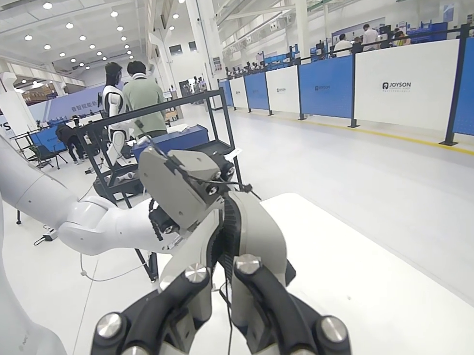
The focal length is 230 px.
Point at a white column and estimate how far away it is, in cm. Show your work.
Position in the image: (9, 99)
Edges: (0, 108), (23, 98)
Size in pixels = sqrt((23 - 0)^2 + (108 - 98)^2) = 25 px
Actual size ≈ 55.9 cm
Distance from the camera = focal length * actual size / size in pixels = 230 * 55.9 / 25 = 514.3 cm
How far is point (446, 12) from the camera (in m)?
3.275
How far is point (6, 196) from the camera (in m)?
0.373
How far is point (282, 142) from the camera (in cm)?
397.3
